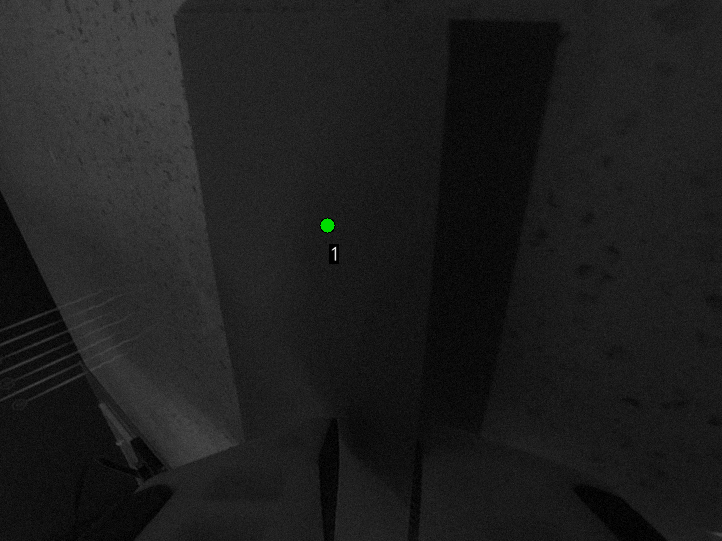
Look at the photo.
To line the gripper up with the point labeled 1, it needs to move 0.3 inches left.
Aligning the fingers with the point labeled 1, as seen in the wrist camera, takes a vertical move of 1.9 inches up.
